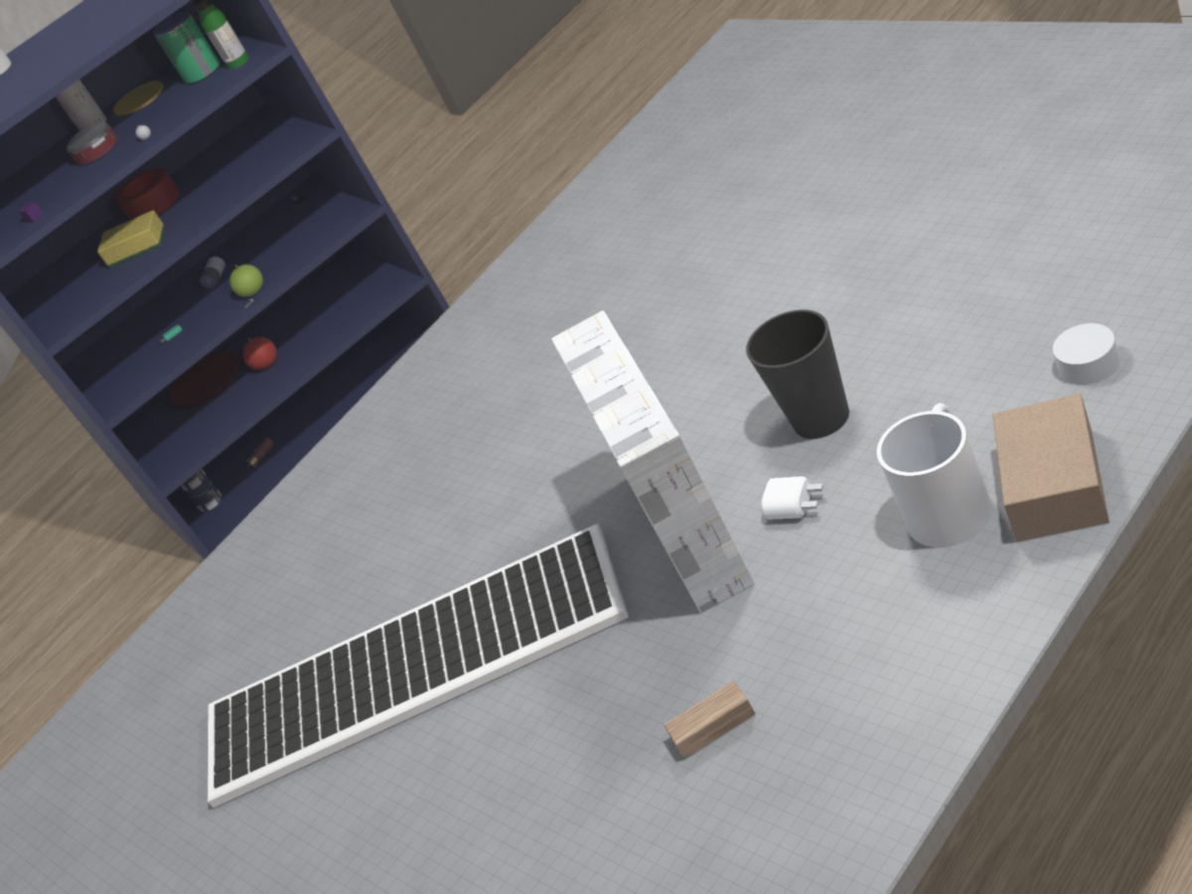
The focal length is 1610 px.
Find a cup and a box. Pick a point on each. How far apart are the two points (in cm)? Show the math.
Cup: pixel (805, 378), depth ~ 149.3 cm
Box: pixel (654, 461), depth ~ 133.9 cm
Offset across the image ~ 16.4 cm
Depth offset = 149.3 - 133.9 = 15.4 cm
Distance = sqrt(offset across the image**2 + depth offset**2) = sqrt(16.4**2 + 15.4**2) = 22.5 cm
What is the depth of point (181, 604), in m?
1.779
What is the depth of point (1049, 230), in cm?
164.0
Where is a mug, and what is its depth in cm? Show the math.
Position in the image: (941, 491)
Edges: (910, 415), (961, 542)
Size in the image = sqrt((961 - 910)**2 + (542 - 415)**2) = 137 px
Physical size ~ 11.7 cm
Depth = focal length * physical size / size in the image = 1610 * 11.7 / 137 = 137.5 cm
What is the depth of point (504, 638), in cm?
150.1
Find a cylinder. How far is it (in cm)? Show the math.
Position in the image: (1086, 354)
Edges: (1056, 363), (1116, 345)
Size in the image = sqrt((1116 - 1056)**2 + (363 - 345)**2) = 63 px
Physical size ~ 5.4 cm
Depth = focal length * physical size / size in the image = 1610 * 5.4 / 63 = 138.0 cm
